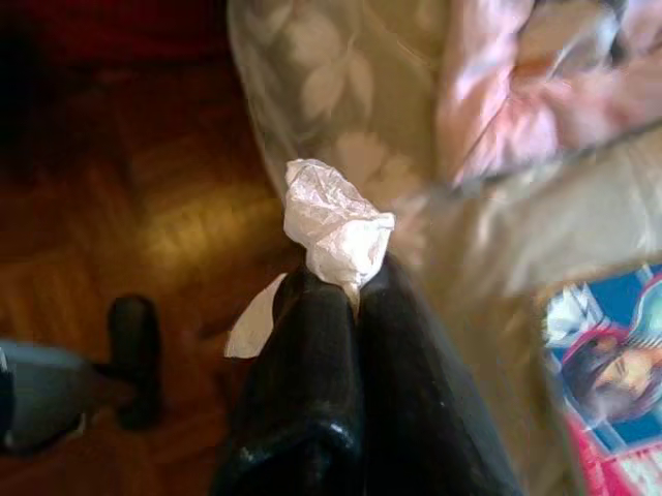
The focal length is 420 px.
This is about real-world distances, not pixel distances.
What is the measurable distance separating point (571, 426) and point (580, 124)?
0.174 m

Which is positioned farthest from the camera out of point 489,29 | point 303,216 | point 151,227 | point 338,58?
point 151,227

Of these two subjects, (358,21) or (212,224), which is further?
(212,224)

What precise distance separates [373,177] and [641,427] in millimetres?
214

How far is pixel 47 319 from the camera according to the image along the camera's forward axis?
63.7 cm

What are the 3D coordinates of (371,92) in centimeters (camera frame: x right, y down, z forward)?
(2.7, -9.6, 25.6)

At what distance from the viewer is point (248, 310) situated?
113 mm

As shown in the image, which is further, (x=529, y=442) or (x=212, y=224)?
(x=212, y=224)

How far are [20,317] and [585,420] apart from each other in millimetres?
734

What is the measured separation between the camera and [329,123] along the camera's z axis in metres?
0.275

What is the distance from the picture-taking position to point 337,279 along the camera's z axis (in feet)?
0.241

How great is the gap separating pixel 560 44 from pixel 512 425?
0.226 meters

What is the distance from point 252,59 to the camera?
0.341 meters

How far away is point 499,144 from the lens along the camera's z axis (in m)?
0.227

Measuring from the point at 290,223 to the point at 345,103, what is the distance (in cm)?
20.2

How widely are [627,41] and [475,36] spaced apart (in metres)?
0.088

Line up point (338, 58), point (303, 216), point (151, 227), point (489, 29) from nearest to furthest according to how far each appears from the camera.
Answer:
point (303, 216) < point (489, 29) < point (338, 58) < point (151, 227)

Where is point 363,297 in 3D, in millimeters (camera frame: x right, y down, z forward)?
(6, 9, 72)

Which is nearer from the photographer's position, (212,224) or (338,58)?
(338,58)

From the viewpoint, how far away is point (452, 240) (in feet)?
0.839

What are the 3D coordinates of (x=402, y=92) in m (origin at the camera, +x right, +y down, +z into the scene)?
(0.045, -0.093, 0.249)

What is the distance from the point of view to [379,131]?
259mm

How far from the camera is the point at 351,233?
3.00 inches
